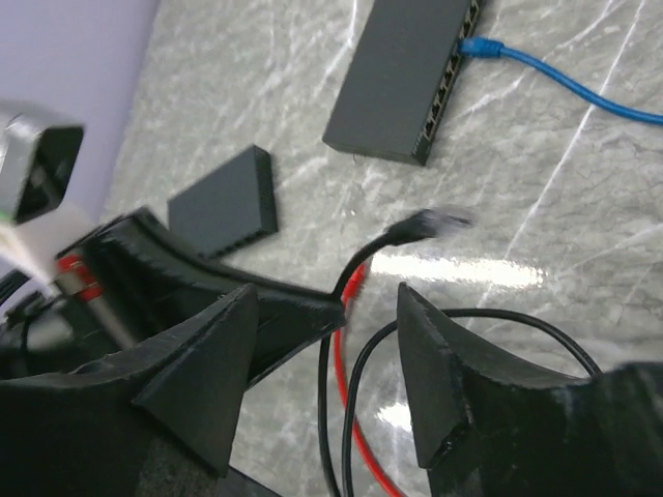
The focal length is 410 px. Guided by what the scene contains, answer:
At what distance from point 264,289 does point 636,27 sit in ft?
0.967

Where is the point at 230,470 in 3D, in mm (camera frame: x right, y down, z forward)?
(-104, 216, 388)

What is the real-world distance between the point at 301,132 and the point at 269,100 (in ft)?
0.256

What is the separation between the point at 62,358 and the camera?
179 millimetres

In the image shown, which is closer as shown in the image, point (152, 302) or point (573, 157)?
point (152, 302)

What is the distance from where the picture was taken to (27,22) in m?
0.628

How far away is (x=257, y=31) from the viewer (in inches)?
20.80

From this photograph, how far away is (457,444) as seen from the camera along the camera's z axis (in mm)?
72

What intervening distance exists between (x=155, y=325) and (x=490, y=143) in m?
0.261

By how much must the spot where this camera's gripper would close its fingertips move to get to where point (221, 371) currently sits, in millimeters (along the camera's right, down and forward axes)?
(-26, 14, -43)

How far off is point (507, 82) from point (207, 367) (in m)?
0.311

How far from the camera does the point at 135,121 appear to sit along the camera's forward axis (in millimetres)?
683

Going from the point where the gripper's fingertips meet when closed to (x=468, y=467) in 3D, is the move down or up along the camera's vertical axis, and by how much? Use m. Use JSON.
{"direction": "down", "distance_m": 0.019}

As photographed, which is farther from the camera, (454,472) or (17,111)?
(17,111)

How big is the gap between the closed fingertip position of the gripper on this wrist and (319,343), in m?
0.222

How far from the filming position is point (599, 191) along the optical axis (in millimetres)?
259

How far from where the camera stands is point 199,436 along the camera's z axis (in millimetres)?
91

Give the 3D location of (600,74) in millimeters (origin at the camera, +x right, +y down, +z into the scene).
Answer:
(178, -117, 274)

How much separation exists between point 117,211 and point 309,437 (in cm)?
49.6

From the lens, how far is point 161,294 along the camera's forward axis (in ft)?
0.610

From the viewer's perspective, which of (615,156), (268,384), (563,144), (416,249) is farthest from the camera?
(268,384)

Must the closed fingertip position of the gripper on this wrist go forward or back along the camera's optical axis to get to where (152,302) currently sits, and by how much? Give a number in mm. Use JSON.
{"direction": "forward", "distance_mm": 34}

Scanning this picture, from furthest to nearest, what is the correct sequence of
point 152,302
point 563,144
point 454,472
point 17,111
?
1. point 563,144
2. point 152,302
3. point 17,111
4. point 454,472

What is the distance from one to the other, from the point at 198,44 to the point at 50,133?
1.758ft

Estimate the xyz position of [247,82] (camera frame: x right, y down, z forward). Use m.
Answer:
(-0.117, -0.208, 0.515)

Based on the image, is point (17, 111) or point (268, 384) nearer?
point (17, 111)

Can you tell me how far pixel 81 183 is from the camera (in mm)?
696
